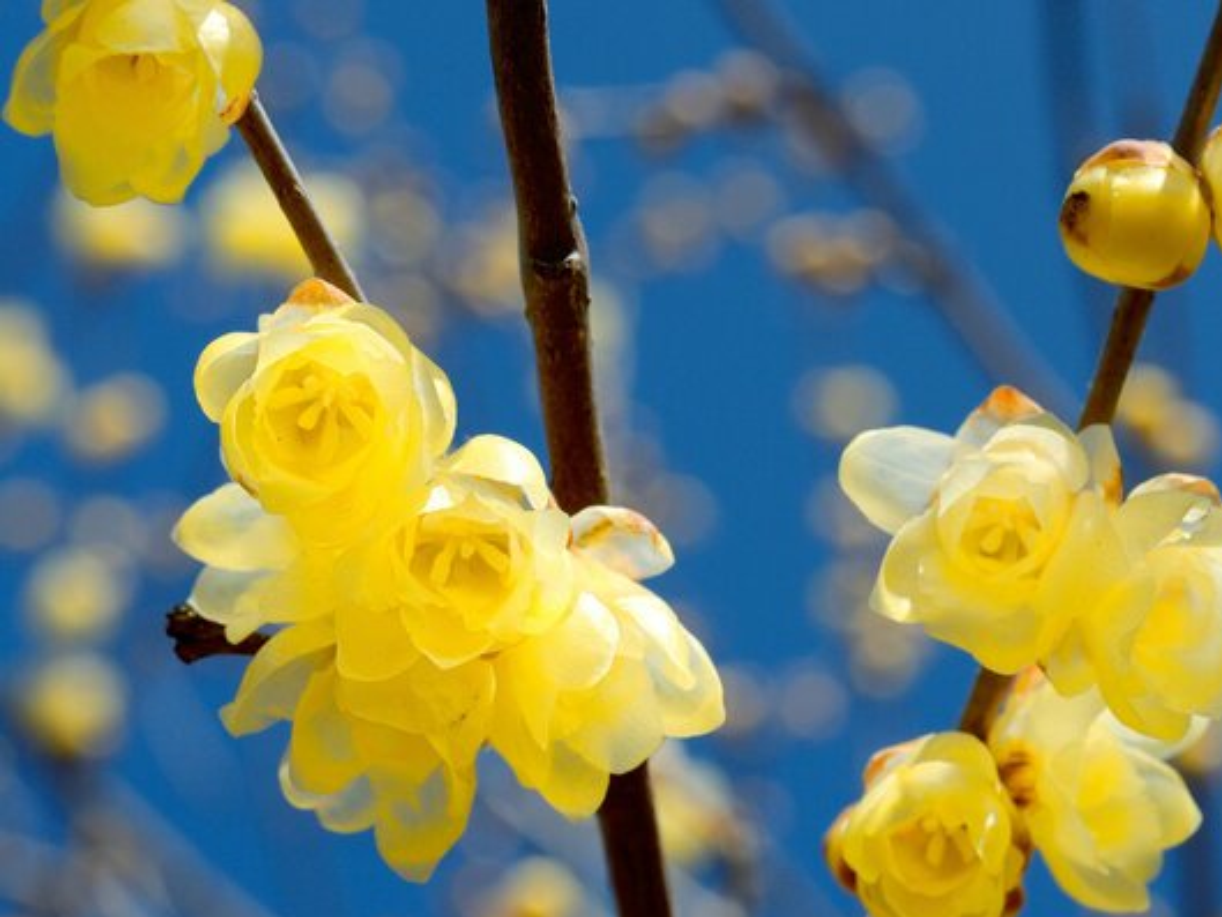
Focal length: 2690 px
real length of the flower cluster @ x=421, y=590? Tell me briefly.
Looks like 3.8 centimetres.
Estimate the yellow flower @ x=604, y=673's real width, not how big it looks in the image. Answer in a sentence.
I'd put it at 1.9 centimetres.
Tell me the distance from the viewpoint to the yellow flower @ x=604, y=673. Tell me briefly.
17.0 centimetres from the camera.
